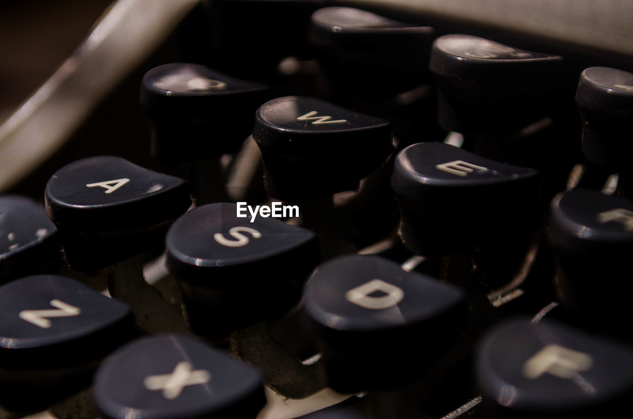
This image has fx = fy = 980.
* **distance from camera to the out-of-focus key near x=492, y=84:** 10.9 cm
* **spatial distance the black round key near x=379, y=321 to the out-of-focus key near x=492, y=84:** 3.4 cm
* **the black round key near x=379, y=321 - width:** 1.4 cm
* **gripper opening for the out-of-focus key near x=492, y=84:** 1.4 cm
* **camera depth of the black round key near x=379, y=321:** 8.9 cm
